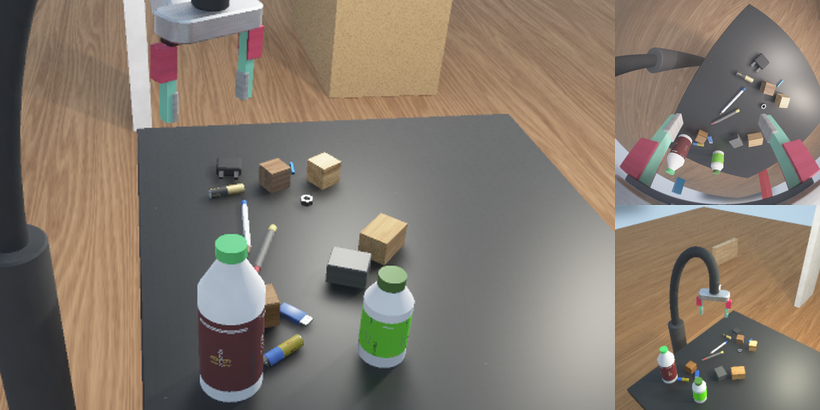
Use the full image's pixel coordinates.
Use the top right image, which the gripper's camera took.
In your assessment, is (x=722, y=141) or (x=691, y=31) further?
(x=691, y=31)

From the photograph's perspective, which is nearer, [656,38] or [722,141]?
[722,141]

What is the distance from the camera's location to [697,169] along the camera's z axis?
166.8 centimetres

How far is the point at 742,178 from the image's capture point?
1771mm

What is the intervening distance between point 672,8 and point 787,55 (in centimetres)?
122.4

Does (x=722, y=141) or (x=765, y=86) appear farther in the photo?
(x=722, y=141)

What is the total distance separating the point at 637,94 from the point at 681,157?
1.388 meters

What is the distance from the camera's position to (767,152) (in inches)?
15.05

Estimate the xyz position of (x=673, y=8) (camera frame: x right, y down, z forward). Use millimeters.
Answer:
(-493, -1066, 568)

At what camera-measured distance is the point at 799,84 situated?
0.240 meters

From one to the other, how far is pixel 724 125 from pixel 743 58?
0.766ft

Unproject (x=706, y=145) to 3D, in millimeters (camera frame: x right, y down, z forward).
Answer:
(-48, 189, 383)

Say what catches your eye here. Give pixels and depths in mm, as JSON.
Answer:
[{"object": "cube", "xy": [782, 100], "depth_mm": 237}, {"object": "nut", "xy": [764, 106], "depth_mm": 282}, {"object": "battery", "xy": [744, 76], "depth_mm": 243}, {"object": "pencil", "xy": [732, 100], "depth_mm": 281}, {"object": "block", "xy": [767, 88], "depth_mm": 229}, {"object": "pen", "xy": [726, 116], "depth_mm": 304}]

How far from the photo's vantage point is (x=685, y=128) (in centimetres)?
35.4

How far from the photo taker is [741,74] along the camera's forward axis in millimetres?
241

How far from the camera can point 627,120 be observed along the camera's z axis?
4.401 feet

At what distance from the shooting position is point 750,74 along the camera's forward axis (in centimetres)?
25.1

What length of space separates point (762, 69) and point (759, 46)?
0.229ft
